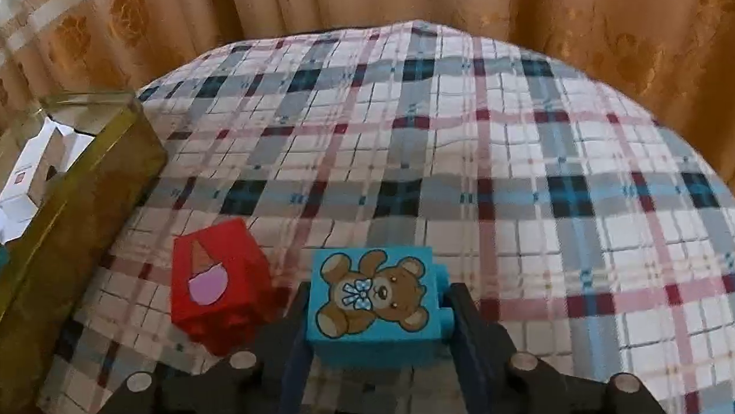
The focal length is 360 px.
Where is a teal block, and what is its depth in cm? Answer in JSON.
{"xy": [377, 312], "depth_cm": 9.8}
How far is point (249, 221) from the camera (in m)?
0.17
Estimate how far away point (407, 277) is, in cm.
10.5
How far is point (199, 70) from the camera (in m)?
0.28
